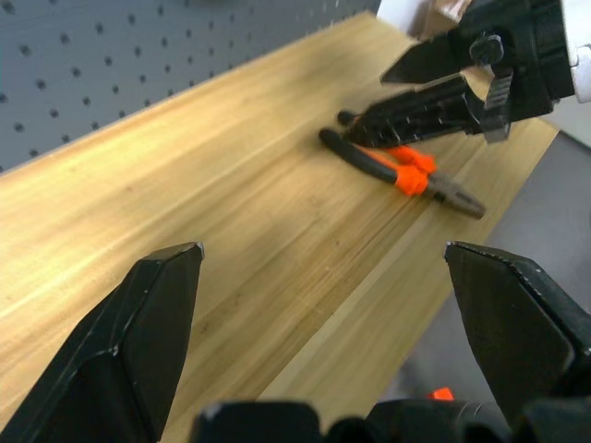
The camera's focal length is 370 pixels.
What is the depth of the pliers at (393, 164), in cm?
31.9
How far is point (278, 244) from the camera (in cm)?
27.3
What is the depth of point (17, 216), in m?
0.246
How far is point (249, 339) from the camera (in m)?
0.231
